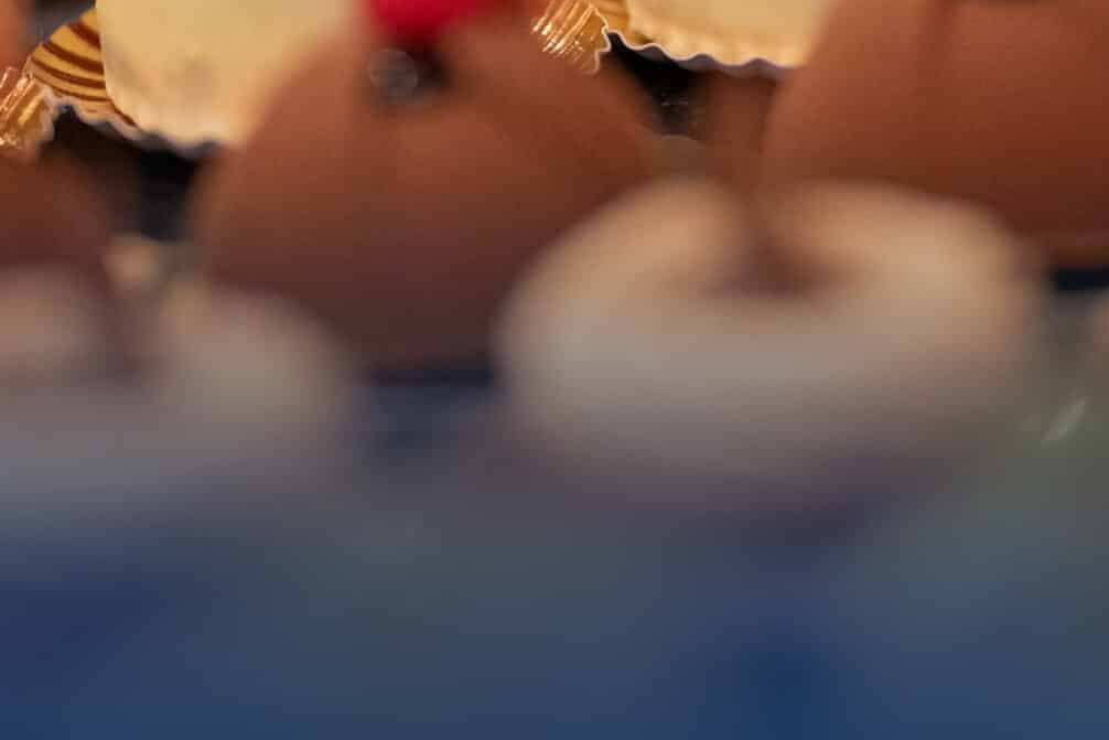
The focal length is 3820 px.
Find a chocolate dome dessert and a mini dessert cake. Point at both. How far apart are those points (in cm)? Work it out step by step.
Chocolate dome dessert: pixel (1013, 56), depth ≈ 47.3 cm
Mini dessert cake: pixel (771, 346), depth ≈ 42.9 cm
Gap in the image plane ≈ 4.3 cm
Depth gap = 47.3 − 42.9 = 4.4 cm
Straight-line distance = √(gap in the image plane² + depth gap²) = √(4.3² + 4.4²) = 6.2 cm
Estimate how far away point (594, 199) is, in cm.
45.8
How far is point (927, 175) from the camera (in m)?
0.47
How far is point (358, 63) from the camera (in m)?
0.45
